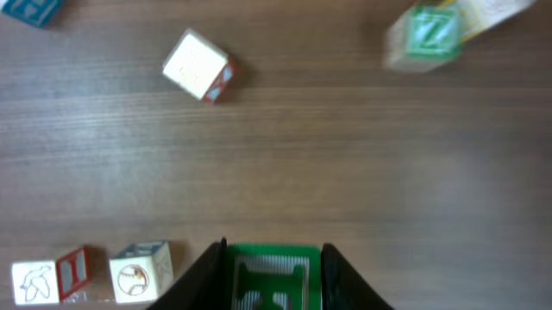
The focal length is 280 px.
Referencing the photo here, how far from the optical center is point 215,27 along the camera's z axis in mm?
208

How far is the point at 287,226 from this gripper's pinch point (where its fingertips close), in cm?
12.0

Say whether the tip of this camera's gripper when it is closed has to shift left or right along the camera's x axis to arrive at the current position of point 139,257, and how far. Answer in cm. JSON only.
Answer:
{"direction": "left", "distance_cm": 8.9}

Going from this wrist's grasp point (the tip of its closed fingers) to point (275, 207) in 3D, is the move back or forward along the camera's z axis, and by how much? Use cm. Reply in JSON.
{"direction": "forward", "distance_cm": 11.8}

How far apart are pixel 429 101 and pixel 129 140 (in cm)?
22.8

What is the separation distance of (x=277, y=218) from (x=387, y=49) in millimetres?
151

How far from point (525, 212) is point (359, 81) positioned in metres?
0.161

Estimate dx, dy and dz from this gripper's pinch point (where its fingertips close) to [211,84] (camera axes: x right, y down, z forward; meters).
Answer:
(-0.040, -0.080, 0.089)

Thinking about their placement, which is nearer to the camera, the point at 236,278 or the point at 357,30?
the point at 236,278

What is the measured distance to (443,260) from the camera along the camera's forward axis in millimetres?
213

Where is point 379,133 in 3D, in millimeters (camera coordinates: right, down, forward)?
(80, -15, 209)

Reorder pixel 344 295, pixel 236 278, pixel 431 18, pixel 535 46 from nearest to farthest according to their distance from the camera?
pixel 344 295
pixel 236 278
pixel 431 18
pixel 535 46

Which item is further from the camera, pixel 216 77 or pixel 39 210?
pixel 39 210

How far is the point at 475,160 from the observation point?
0.686 ft

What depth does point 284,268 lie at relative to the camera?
84 mm

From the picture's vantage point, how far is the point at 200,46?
7.09 inches

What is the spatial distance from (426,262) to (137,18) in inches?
11.30

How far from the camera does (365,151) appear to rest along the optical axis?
8.27 inches

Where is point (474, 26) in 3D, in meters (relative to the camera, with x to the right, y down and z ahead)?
(0.130, -0.083, 0.179)

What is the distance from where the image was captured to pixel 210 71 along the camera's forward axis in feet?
0.595

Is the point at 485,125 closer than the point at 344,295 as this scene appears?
No

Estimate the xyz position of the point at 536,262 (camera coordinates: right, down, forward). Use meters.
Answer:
(0.200, 0.083, 0.212)

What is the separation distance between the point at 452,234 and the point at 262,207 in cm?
14.6

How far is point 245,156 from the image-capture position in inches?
8.31

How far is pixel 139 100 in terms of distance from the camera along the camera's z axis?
0.211 metres

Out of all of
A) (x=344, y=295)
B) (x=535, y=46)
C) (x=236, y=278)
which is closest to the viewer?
(x=344, y=295)

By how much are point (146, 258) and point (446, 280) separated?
8.72 inches
